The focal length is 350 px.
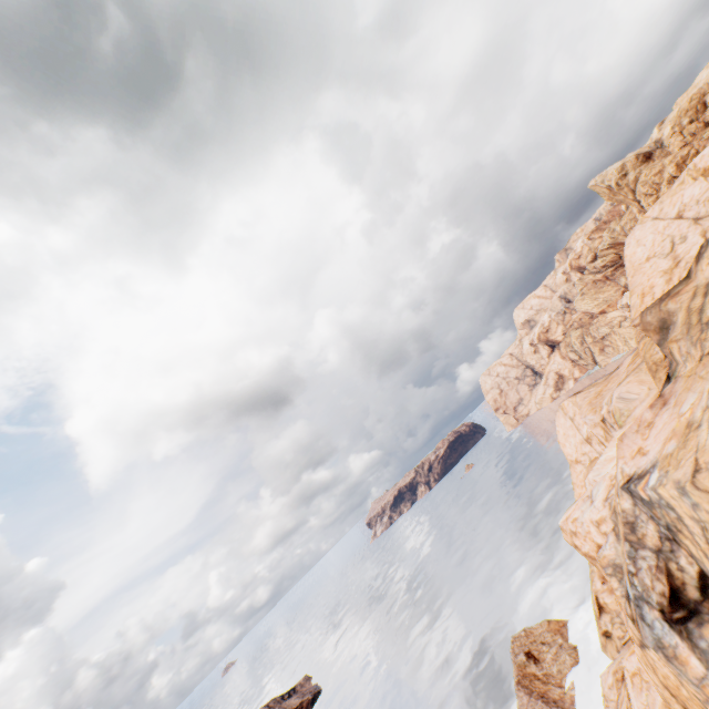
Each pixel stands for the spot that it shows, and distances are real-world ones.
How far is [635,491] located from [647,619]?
13.5 feet

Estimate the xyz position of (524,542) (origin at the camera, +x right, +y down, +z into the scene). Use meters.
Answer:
(32.92, 36.35, 68.62)

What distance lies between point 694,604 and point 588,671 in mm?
38406

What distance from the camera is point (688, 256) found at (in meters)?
27.3

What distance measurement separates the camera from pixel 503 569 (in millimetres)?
66250

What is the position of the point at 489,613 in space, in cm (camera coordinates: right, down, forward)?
(2220, 4266, 5847)

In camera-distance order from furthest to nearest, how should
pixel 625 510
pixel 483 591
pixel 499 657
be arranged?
1. pixel 483 591
2. pixel 499 657
3. pixel 625 510

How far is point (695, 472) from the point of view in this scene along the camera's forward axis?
347 inches

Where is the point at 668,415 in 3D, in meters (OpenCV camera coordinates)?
(10.00, 1.96, 11.29)

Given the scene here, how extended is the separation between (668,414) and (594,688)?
40145 millimetres

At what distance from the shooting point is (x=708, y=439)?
891cm

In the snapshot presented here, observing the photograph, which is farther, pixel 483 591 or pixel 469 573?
pixel 469 573

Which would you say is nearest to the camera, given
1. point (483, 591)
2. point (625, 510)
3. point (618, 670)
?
point (625, 510)

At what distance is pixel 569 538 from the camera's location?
63.9ft

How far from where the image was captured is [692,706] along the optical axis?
12.2 metres

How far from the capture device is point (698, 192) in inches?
1079

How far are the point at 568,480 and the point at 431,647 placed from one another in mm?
42686

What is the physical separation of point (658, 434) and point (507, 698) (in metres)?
48.7

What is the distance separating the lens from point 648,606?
448 inches

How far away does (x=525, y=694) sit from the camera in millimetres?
37469

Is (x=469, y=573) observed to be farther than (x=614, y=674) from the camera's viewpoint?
Yes

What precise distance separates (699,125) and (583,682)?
360 feet

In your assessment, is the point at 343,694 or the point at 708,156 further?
the point at 343,694
